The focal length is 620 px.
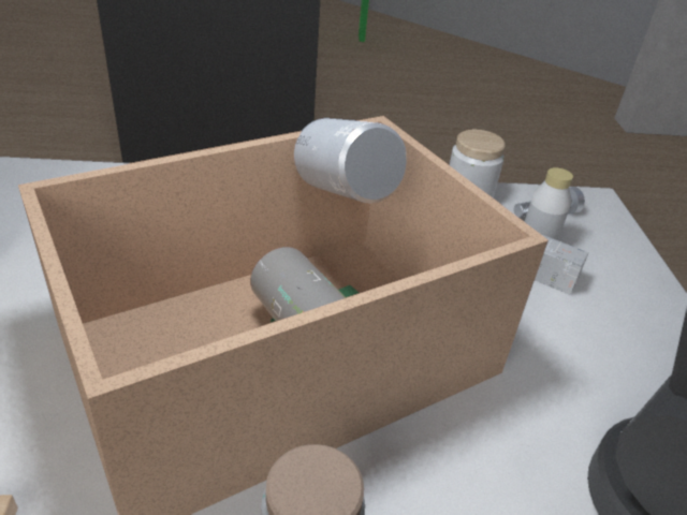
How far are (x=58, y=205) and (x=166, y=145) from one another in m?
1.503

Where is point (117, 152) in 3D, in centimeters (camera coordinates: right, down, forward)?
(-87.2, -40.4, 238.4)

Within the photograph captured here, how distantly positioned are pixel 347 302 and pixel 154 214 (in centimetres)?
25.9

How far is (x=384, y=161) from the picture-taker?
0.573 meters

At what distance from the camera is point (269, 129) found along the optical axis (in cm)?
196.5

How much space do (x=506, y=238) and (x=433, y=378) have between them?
0.471 ft

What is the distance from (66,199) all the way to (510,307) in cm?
41.3

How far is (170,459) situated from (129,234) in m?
0.253

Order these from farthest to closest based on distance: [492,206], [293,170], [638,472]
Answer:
[293,170]
[492,206]
[638,472]

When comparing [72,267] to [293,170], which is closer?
[72,267]

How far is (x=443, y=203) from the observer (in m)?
0.628

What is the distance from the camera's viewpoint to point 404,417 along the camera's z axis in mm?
581

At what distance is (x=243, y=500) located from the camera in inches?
19.79

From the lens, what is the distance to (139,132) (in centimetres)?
195.7

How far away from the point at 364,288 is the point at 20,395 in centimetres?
36.6

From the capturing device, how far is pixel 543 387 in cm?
62.4

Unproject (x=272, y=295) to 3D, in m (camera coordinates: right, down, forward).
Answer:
(-0.069, 0.037, 0.601)

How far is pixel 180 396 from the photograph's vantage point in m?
0.404

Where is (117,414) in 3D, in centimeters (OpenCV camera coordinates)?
(-14.0, 9.8, 38.4)

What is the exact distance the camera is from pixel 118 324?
25.30 inches

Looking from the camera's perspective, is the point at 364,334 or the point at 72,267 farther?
the point at 72,267

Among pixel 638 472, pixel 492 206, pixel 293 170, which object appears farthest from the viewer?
pixel 293 170
